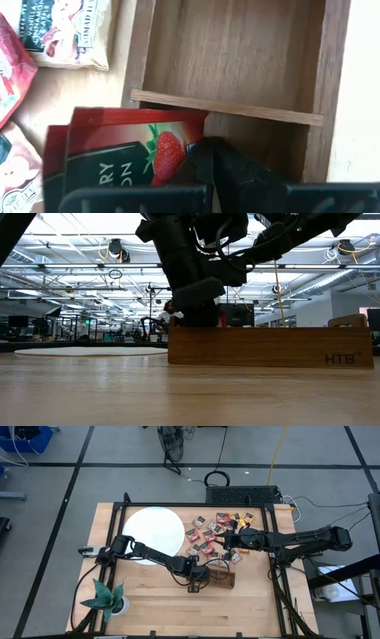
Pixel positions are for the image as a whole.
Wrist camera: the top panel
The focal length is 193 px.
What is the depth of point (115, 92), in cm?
12.6
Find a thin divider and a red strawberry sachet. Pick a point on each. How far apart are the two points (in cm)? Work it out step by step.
Thin divider: at (225, 107), depth: about 8.2 cm
Red strawberry sachet: at (127, 151), depth: about 6.3 cm
Offset across the image: about 3.8 cm
Depth offset = 8.2 - 6.3 = 1.9 cm
Distance = sqrt(offset across the image^2 + depth offset^2) = sqrt(3.8^2 + 1.9^2) = 4.2 cm
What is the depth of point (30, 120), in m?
0.134
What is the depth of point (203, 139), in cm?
10.0
